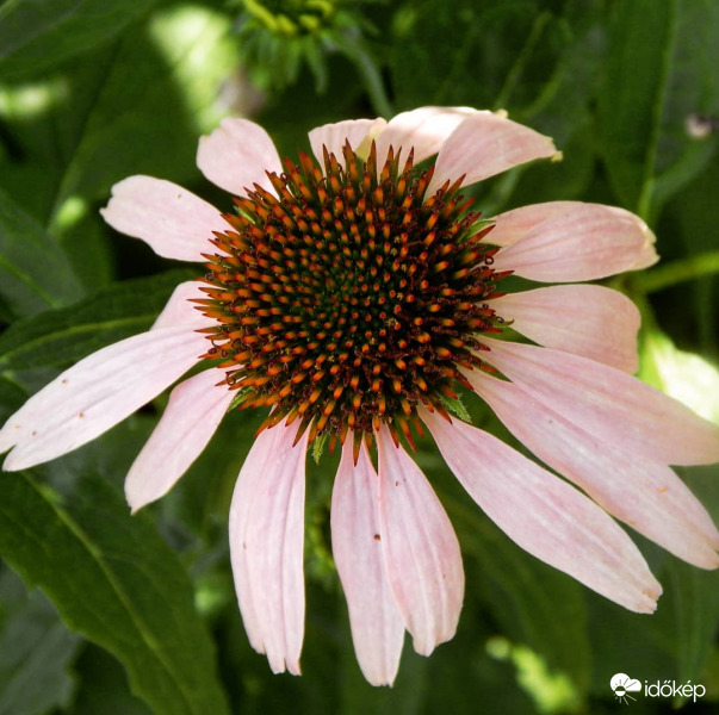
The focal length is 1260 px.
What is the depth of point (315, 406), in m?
0.14
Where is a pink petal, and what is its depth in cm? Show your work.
Position in the image: (271, 545)
Endpoints: (271, 428), (273, 671)
Apparent size = √((273 − 271)² + (671 − 428)²) = 243 px
True size ≈ 2.7 cm
Depth = focal length × true size ÷ apparent size = 1260 × 2.7 ÷ 243 = 14.0 cm
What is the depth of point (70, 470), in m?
0.15
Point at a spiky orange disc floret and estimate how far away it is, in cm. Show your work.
Position in the image: (351, 294)
Endpoints: (208, 359), (491, 225)
Apparent size = √((491 − 208)² + (359 − 225)²) = 313 px
True size ≈ 3.5 cm
Depth = focal length × true size ÷ apparent size = 1260 × 3.5 ÷ 313 = 14.1 cm
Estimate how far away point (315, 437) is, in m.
0.14
